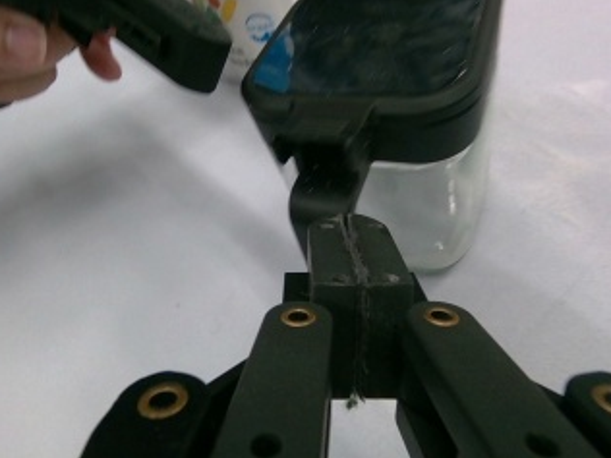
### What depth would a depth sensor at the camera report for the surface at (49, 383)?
195 millimeters

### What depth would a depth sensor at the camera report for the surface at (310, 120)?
113 millimeters

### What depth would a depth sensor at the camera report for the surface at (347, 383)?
78 millimeters

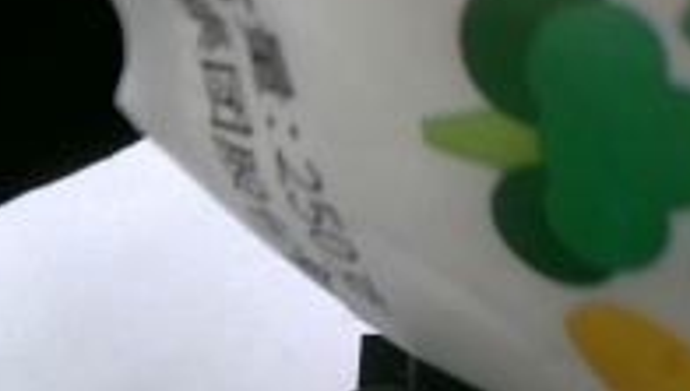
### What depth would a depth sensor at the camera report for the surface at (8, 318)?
282 millimeters

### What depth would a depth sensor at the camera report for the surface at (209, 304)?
260 millimeters

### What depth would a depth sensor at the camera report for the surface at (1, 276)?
306 millimeters

